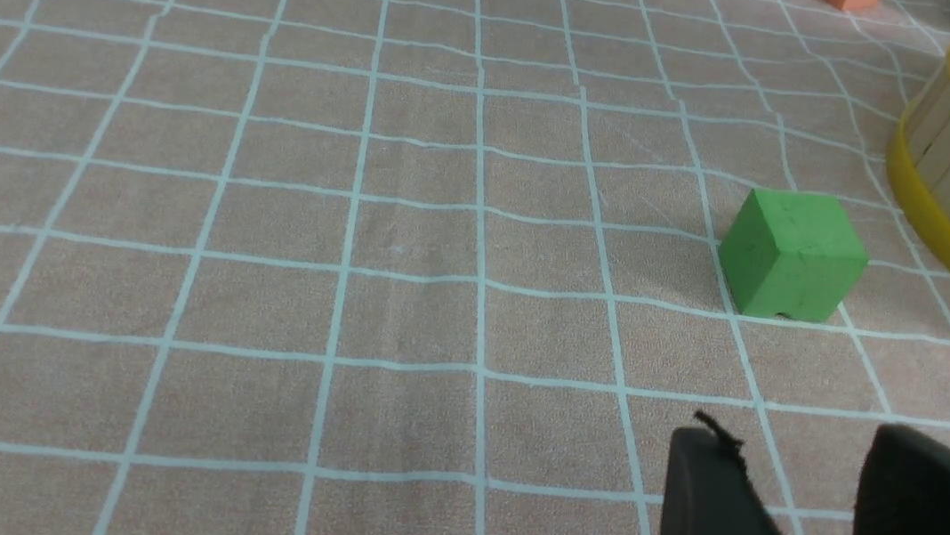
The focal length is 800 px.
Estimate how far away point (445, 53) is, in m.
0.41
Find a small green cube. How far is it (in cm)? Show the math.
Position in the image: (791, 251)
Endpoints: (718, 249), (867, 262)
Size in pixels = √((867 − 718)² + (262 − 249)²) = 150 px
Actual size ≈ 5.6 cm
Distance = focal length × actual size ÷ size in pixels = 800 × 5.6 ÷ 150 = 29.9 cm
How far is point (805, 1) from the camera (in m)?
0.51
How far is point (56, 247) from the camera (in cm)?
27.3
